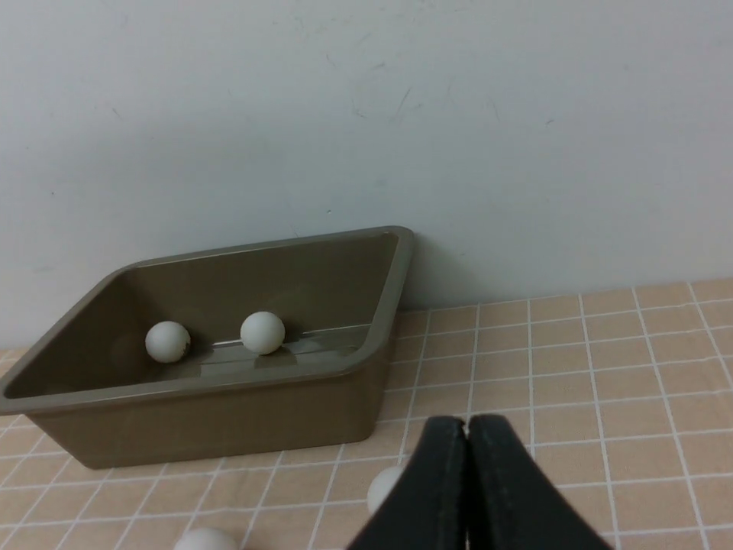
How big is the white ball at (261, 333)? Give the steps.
Real size ≈ 4.1 cm
Opposite edges: (240, 333), (285, 333)
Size in the image = 285 − 240 = 45 px
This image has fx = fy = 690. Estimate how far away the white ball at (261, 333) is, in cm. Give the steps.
Depth = focal length × real size / size in the image = 690 × 4.1 / 45 = 62.9 cm
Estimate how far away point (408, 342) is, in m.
0.633
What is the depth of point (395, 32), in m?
0.554
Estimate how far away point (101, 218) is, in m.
0.680
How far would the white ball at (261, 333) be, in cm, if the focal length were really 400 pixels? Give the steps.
Depth = focal length × real size / size in the image = 400 × 4.1 / 45 = 36.4 cm
